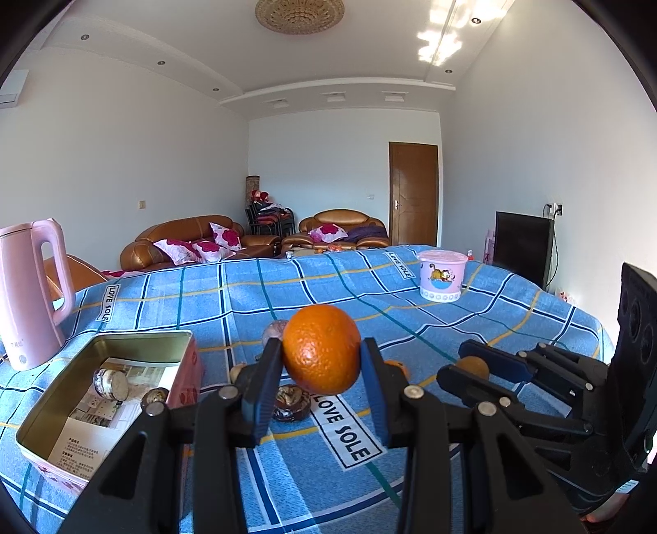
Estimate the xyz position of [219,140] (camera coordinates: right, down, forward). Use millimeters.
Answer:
(-1635, -2252, 3326)

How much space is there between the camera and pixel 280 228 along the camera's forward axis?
12.918ft

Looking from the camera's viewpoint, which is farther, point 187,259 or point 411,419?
point 187,259

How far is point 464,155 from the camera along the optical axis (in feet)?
9.285

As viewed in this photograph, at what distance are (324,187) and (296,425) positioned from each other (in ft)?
14.324

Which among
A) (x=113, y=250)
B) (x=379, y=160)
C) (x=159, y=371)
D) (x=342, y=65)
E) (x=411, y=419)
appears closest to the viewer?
(x=411, y=419)

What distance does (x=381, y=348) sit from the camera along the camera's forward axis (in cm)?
28.9

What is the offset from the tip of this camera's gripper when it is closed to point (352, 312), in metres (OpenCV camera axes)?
(0.050, 0.015, 0.264)

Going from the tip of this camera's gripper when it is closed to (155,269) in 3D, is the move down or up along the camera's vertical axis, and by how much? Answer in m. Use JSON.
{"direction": "up", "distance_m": 0.137}

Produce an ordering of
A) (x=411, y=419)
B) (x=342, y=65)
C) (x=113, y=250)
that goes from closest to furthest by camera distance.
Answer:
(x=411, y=419)
(x=113, y=250)
(x=342, y=65)

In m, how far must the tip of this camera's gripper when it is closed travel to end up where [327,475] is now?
0.100

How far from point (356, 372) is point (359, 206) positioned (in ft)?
14.186

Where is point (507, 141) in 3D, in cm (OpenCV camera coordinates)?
(189.0, -140.9, 172.0)

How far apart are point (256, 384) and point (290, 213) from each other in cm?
429.0

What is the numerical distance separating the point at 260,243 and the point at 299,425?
11.054ft

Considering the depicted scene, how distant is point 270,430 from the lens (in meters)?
0.176

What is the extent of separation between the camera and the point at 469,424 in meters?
0.062

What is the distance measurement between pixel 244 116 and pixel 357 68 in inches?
93.51

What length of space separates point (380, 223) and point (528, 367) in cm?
396.0

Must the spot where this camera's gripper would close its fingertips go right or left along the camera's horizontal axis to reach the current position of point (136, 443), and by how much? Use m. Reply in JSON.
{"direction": "left", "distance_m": 0.056}

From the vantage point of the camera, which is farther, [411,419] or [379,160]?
[379,160]

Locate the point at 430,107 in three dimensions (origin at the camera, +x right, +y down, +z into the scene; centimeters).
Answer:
(190.8, -303.3, 332.3)

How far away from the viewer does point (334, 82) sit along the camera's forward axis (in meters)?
2.816

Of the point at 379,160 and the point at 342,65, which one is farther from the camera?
the point at 379,160

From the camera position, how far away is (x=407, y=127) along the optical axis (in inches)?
143.85

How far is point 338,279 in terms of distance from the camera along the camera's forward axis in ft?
1.634

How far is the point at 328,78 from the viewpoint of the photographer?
279.4 cm
